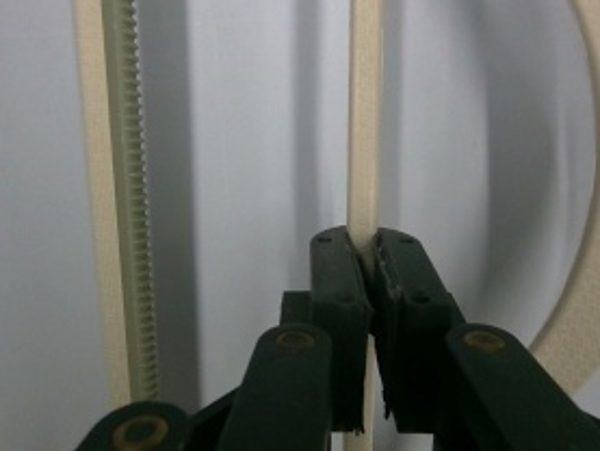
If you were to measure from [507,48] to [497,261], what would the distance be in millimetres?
55

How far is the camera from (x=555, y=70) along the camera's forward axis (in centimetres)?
11.8

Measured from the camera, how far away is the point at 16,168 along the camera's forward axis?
123 mm

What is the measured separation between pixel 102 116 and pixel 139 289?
0.116 ft

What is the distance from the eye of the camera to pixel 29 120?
0.400 feet

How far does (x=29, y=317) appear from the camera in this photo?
129mm

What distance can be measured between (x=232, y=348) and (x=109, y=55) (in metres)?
0.078

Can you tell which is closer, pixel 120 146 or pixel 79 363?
pixel 120 146

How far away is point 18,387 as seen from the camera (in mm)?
131

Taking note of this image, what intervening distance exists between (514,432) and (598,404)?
101mm

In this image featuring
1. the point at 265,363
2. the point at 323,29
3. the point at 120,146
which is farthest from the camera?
the point at 323,29

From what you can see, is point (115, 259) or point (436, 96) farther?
point (436, 96)

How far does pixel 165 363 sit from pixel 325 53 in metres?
0.091

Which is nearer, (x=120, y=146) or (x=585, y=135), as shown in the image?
(x=120, y=146)

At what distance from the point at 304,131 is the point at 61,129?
0.201ft

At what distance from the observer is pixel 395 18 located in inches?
4.62

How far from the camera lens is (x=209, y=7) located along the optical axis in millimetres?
118

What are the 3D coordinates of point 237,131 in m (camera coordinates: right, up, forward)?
(-0.016, 0.024, 0.122)

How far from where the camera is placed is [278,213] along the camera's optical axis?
124mm

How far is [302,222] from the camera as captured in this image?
4.90 inches

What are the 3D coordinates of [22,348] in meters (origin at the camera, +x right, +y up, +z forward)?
(-0.075, -0.033, 0.130)

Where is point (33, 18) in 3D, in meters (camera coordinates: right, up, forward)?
(-0.065, 0.051, 0.119)

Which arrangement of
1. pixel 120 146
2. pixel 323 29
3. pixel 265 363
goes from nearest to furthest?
pixel 265 363 < pixel 120 146 < pixel 323 29
